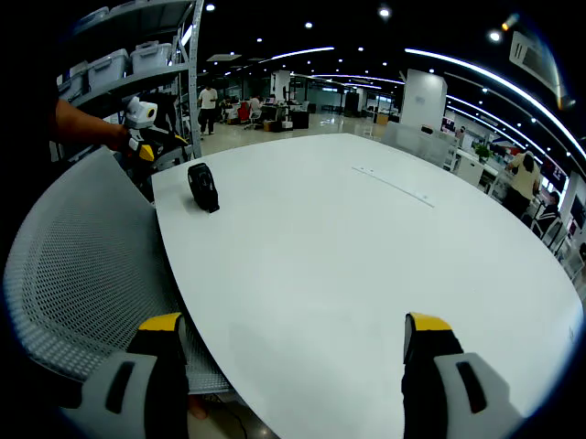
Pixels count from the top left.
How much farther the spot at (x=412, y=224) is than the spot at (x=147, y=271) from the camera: 14.7 cm.
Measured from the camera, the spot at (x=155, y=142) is 37.3 cm away.
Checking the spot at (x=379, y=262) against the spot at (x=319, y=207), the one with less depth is the spot at (x=379, y=262).
